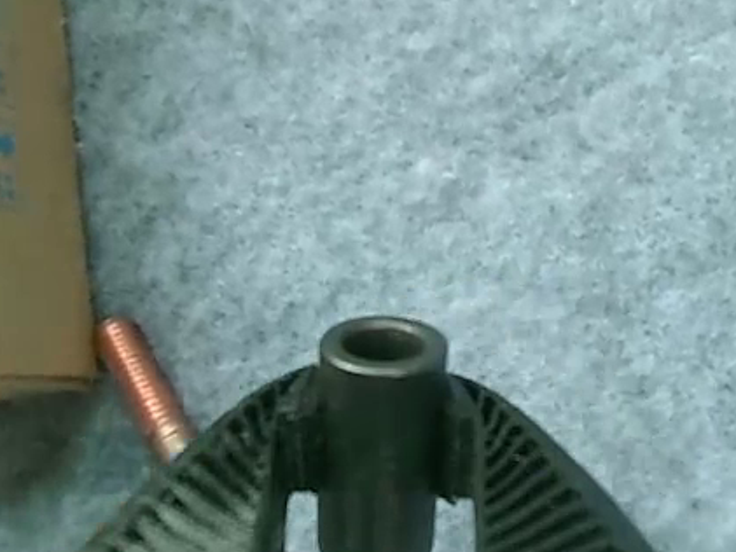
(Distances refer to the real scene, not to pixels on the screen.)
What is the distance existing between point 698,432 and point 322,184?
9.2 cm

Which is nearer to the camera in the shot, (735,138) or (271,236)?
(735,138)

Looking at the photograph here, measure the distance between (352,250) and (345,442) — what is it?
68 mm

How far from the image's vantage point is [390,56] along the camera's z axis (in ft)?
0.567

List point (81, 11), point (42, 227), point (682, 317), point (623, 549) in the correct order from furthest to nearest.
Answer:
point (81, 11) → point (42, 227) → point (682, 317) → point (623, 549)

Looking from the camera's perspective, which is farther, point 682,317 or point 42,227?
point 42,227

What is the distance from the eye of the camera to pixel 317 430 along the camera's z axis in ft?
0.363

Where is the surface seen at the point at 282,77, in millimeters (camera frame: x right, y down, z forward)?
(-19, -45, 179)

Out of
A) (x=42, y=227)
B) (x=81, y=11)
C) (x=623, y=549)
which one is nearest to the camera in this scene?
(x=623, y=549)

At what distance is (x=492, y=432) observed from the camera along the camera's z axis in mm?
106

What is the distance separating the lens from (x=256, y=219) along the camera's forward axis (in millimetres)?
176

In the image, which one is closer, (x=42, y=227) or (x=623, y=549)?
(x=623, y=549)

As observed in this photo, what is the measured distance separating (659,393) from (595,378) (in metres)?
0.012

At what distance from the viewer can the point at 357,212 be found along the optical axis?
0.170 m

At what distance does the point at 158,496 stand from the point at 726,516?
106 mm

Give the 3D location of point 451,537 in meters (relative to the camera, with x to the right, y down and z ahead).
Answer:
(0.017, 0.051, 0.157)

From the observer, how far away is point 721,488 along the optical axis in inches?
5.70

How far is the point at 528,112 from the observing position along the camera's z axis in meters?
0.163

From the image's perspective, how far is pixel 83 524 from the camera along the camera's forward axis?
179mm

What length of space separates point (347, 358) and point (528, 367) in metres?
0.062

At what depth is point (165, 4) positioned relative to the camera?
189 millimetres

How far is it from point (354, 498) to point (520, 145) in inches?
3.35

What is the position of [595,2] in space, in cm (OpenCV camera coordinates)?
(4.8, -5.8, 16.2)
